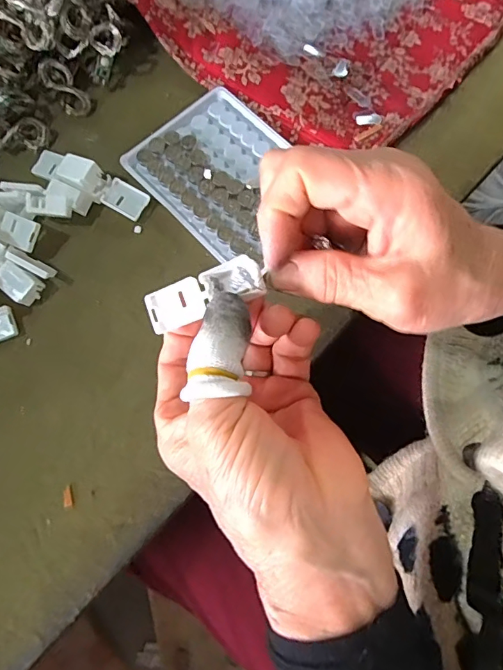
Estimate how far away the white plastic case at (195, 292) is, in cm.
21.3
